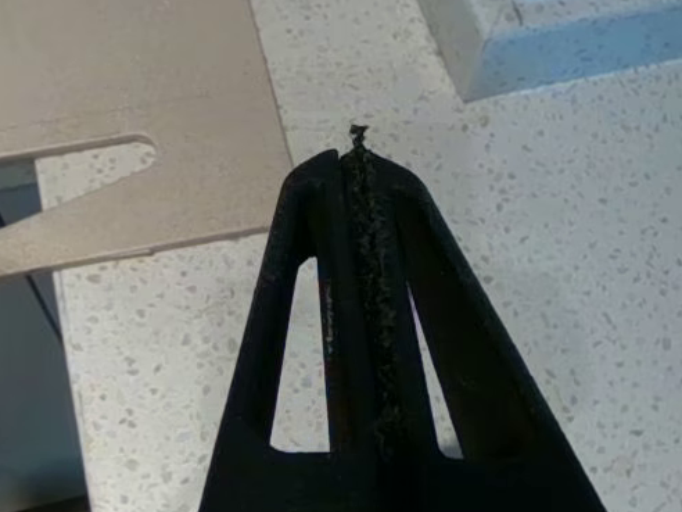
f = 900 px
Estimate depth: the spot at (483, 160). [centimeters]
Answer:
36 cm
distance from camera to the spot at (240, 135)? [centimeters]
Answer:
35 cm
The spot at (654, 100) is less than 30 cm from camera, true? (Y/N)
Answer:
N
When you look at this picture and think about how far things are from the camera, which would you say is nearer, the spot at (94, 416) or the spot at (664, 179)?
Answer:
the spot at (94, 416)
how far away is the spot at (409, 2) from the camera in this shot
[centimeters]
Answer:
39 cm
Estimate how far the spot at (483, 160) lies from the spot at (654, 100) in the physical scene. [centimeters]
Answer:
8 cm
